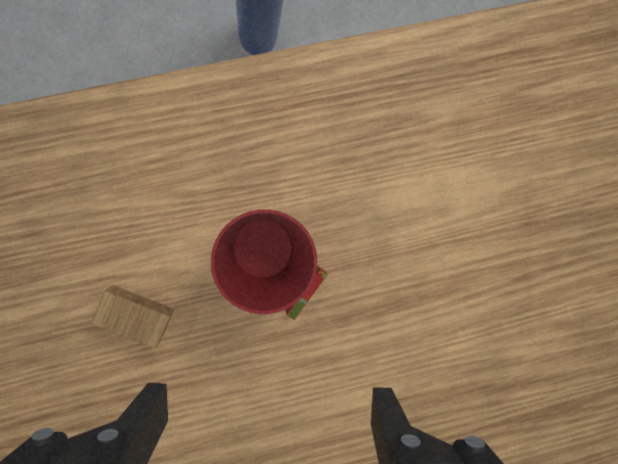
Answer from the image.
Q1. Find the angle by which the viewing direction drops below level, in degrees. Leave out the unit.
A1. 81

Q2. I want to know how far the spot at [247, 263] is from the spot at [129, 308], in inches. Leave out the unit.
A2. 4.7

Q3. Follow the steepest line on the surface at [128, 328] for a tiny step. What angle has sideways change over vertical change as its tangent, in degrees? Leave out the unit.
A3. 90

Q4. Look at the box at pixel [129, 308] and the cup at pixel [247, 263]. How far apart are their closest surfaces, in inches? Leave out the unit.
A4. 2.7

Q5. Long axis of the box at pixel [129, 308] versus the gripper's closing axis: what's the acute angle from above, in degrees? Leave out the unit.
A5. 23

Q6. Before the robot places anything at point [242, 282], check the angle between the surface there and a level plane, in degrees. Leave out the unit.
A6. 80

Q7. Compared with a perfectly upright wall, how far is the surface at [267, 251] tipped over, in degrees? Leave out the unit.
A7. 90

